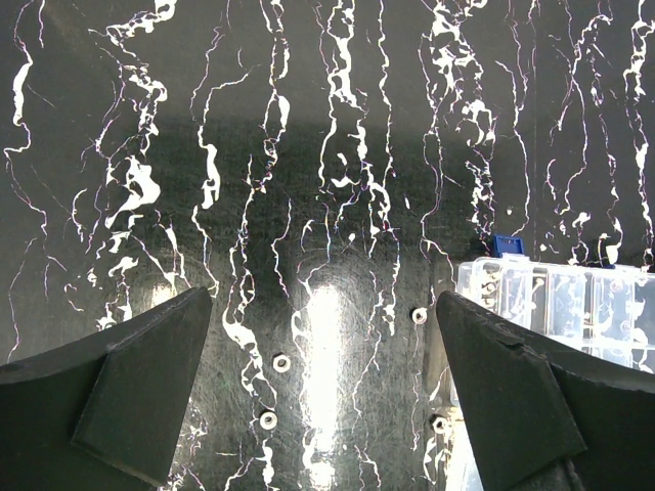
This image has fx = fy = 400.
Which has more distance from the camera: point (x=362, y=384) or point (x=550, y=67)?
(a) point (x=550, y=67)
(b) point (x=362, y=384)
Answer: a
How far is point (x=338, y=254) from where the picture was taken?
(a) 17.9 cm
(b) 33.8 cm
Answer: b
Tell me how far into the scene point (x=40, y=214) sits, measured from the camera.
(a) 16.6 cm
(b) 29.4 cm
(c) 9.3 cm
Answer: b
So how far is point (x=221, y=444) from point (x=338, y=254)?
(a) 17.7 cm
(b) 11.4 cm
(c) 27.5 cm
Answer: a
